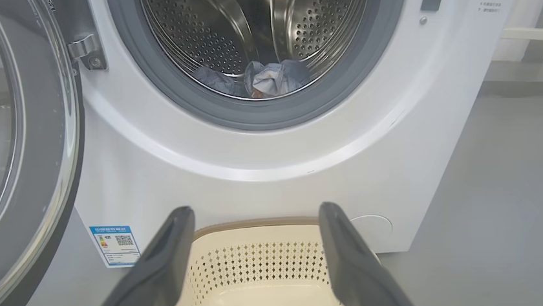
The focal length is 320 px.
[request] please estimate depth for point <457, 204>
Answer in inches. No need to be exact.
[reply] roughly 28 in
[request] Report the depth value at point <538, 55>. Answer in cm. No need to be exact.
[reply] roughly 130 cm
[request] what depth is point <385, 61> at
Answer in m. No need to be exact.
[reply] roughly 0.41 m
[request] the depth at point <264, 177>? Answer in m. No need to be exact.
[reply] roughly 0.48 m
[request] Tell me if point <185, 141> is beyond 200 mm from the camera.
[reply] yes
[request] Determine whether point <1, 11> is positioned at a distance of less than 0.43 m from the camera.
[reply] yes
